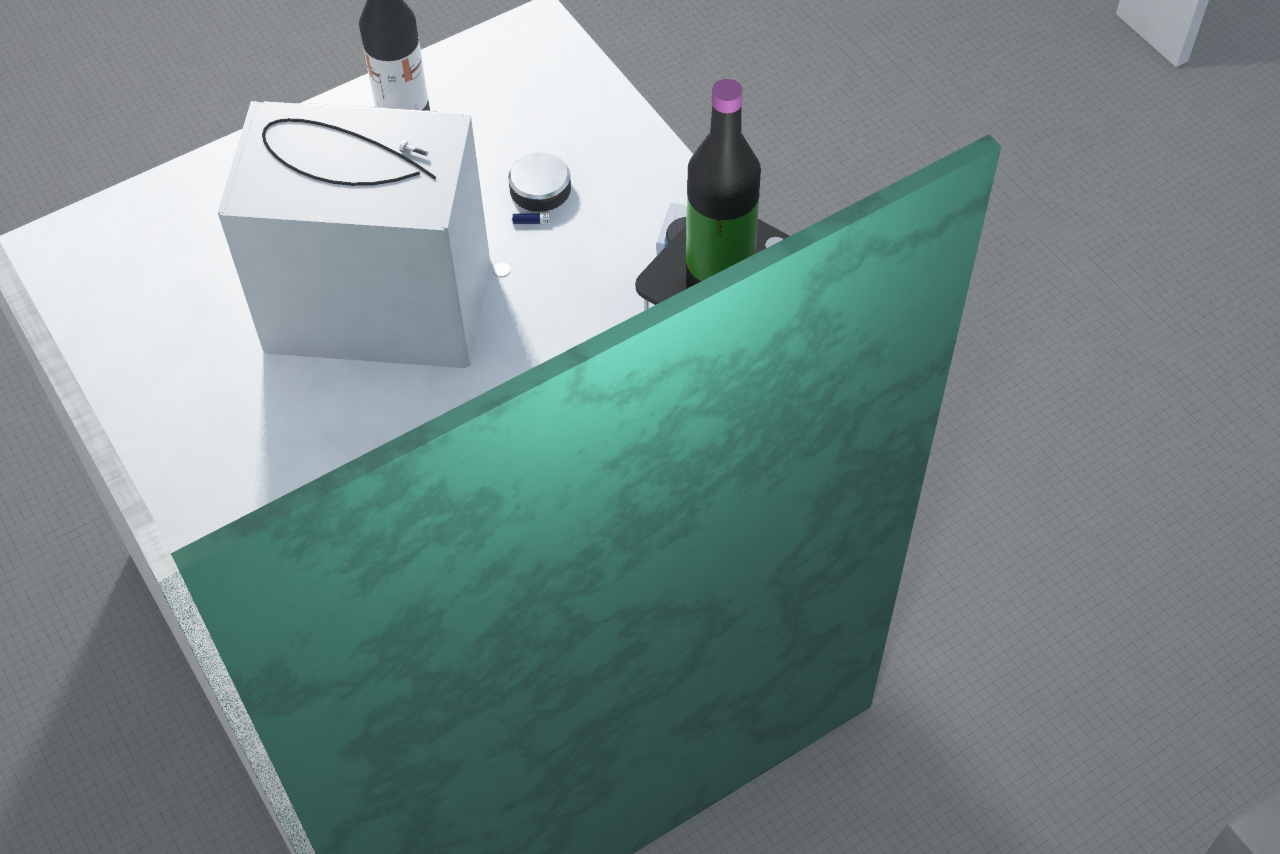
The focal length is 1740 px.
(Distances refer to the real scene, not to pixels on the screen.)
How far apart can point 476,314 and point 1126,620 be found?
4.468 ft

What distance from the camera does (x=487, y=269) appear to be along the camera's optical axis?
2.33 meters

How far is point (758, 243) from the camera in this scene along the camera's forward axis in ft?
6.50

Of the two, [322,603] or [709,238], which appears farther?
[709,238]

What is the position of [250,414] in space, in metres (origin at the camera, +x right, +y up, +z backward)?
(-0.494, 0.016, -2.207)

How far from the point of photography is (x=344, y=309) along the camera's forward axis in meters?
2.16

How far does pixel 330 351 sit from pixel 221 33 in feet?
5.97

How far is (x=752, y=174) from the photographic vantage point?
1.78 metres

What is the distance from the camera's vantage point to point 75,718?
291.3 centimetres

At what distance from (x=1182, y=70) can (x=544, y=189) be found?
1.91m

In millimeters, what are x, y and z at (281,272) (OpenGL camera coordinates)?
(-435, 188, -2111)

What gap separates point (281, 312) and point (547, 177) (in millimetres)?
425

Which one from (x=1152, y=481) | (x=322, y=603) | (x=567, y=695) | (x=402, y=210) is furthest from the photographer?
(x=1152, y=481)

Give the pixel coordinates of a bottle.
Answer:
(721, 191)

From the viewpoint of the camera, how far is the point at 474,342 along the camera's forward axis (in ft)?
7.43

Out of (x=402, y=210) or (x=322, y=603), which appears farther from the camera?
(x=402, y=210)

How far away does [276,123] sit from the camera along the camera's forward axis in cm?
211.0

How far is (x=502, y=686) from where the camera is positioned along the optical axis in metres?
2.05
